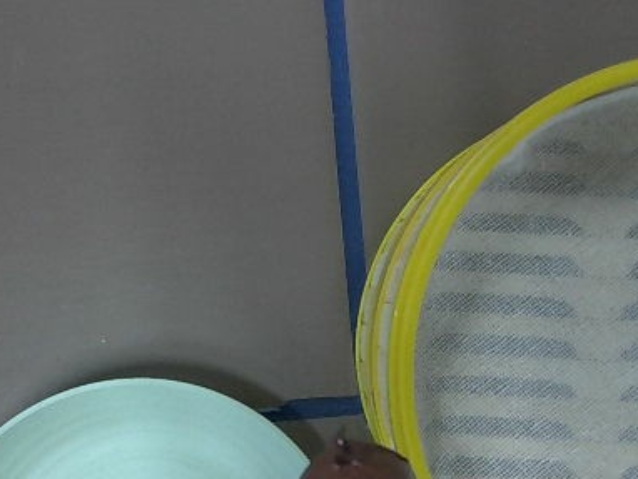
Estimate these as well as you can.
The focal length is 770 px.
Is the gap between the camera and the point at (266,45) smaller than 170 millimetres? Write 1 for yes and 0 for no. 0
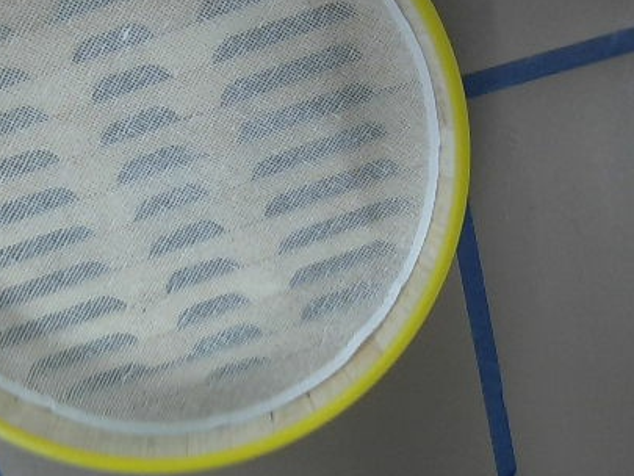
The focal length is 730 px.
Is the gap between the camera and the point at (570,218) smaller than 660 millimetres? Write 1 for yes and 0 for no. 1
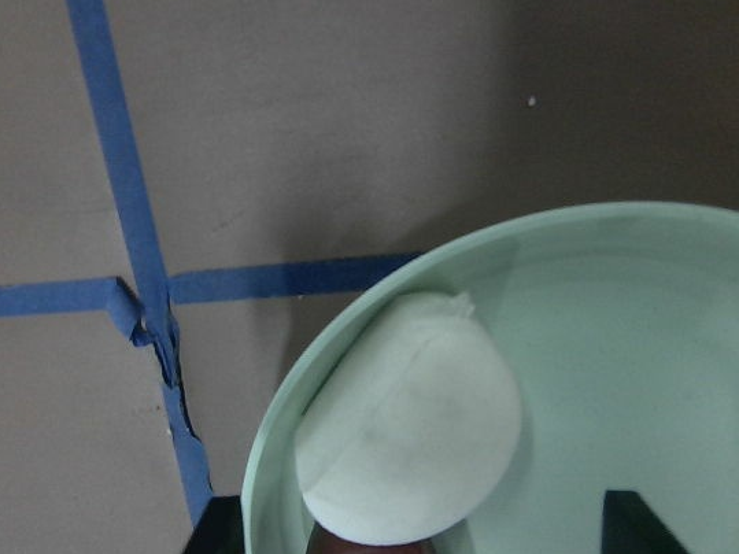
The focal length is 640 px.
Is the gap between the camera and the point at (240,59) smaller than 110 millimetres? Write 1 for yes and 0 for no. 0
